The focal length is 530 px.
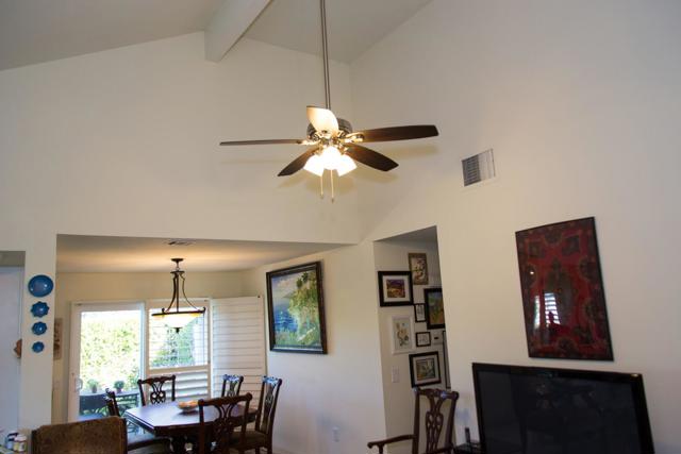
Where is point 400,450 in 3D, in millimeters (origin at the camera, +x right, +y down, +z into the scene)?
(560, 2081, 4891)

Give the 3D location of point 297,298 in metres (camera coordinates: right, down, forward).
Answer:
(-0.50, 0.84, 6.15)

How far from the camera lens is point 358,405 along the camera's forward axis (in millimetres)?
5148

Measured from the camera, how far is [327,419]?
5.57m

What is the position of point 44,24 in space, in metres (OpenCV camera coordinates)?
(-1.96, -1.33, 3.46)

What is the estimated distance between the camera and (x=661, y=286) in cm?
282

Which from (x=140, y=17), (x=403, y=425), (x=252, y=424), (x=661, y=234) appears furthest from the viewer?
(x=252, y=424)

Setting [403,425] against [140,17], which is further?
[403,425]

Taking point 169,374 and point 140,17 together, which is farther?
point 169,374

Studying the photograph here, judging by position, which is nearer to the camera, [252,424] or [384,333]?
[384,333]

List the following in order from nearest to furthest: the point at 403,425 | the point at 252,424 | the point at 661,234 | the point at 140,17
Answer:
1. the point at 661,234
2. the point at 140,17
3. the point at 403,425
4. the point at 252,424

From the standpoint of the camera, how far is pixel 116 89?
14.1 feet

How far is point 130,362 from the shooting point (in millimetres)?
6746

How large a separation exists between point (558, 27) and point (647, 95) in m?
0.82

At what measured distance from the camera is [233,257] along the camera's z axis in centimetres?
588

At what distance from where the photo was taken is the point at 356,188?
5.41 m

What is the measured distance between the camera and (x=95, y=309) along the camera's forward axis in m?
6.56

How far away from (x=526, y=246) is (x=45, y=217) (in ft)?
11.3

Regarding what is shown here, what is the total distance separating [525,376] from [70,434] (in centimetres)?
313

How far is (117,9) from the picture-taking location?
376 cm

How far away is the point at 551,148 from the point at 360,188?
2273 mm

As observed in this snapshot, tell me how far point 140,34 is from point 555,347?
3930 mm

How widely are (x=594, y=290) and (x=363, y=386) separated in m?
2.63
